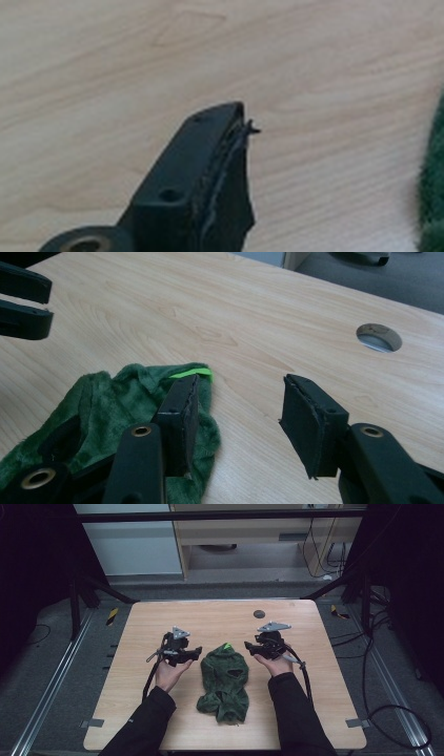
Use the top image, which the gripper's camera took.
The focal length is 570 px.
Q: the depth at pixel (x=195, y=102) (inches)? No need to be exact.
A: It's about 9 in away.
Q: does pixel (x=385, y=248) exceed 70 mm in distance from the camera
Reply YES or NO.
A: YES.
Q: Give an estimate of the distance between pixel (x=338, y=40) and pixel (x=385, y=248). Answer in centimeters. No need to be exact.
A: Somewhere around 9 cm.
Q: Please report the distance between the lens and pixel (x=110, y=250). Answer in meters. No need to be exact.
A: Around 0.07 m.
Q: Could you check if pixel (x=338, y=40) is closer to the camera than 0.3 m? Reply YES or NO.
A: YES.
